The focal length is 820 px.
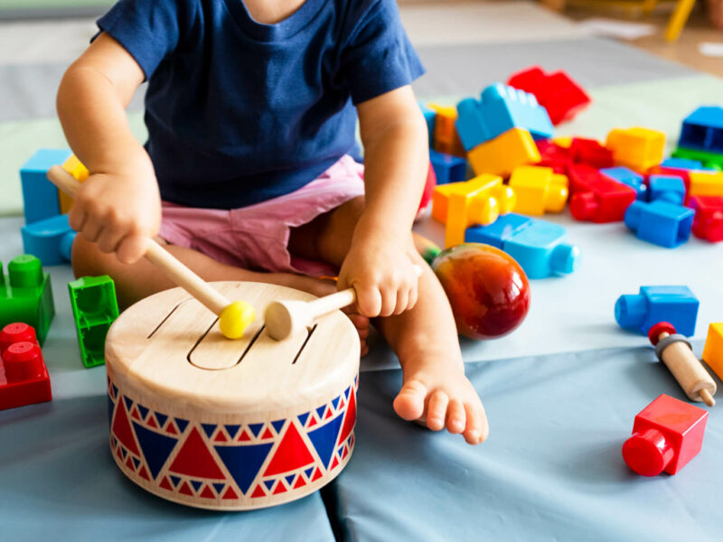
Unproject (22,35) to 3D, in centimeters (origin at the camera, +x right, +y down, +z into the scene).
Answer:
(-91, -63, 217)

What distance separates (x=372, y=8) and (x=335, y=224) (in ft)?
0.74

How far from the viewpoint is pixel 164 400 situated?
0.55m

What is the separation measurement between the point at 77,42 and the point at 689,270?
1695 mm

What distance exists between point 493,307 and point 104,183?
0.38m

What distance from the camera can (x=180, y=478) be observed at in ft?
1.87

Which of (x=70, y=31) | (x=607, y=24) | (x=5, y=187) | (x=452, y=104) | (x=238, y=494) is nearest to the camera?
(x=238, y=494)

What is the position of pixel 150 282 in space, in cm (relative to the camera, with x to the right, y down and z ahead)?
(-21, 1, 81)

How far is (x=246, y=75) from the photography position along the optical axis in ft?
2.70

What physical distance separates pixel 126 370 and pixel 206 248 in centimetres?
35

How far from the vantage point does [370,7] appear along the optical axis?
811 millimetres

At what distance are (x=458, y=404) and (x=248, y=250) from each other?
0.34m

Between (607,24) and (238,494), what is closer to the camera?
(238,494)

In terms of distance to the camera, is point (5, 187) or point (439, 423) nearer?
point (439, 423)

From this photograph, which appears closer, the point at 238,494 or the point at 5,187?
the point at 238,494

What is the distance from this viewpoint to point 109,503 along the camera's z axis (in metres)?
0.59

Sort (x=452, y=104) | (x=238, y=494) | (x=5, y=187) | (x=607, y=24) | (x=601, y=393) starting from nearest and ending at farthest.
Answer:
(x=238, y=494) → (x=601, y=393) → (x=5, y=187) → (x=452, y=104) → (x=607, y=24)

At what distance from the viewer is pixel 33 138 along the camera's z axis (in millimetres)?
1366

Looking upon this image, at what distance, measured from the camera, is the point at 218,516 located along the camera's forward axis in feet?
1.90

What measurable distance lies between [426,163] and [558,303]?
24 centimetres

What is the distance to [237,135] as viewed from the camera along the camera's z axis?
2.78 feet

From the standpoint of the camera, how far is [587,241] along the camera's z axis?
109 cm

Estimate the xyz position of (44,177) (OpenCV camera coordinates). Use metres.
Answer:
(-0.38, -0.11, 0.98)
